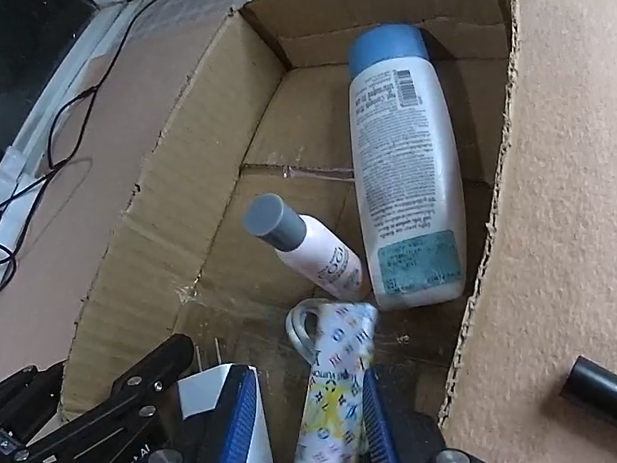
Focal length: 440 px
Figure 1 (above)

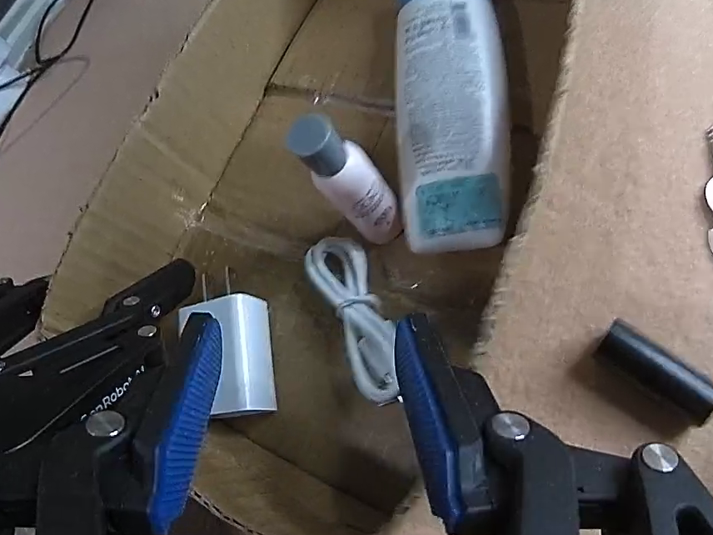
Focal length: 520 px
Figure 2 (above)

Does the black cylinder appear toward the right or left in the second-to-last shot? right
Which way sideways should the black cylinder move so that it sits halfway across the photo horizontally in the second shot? left
